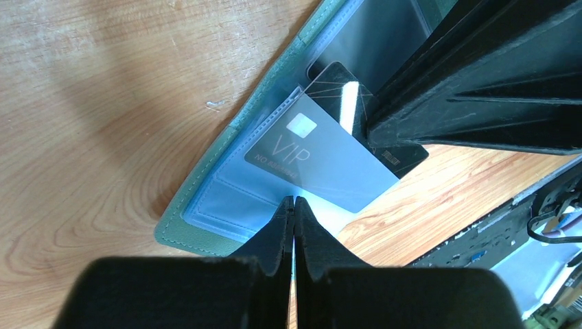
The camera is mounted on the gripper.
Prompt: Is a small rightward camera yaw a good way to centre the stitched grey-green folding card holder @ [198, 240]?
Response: No.

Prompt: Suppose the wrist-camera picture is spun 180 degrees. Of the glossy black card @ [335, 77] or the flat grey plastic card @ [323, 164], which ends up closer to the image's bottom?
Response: The glossy black card.

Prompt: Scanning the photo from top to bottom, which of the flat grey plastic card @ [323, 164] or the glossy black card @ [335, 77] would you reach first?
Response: The glossy black card.

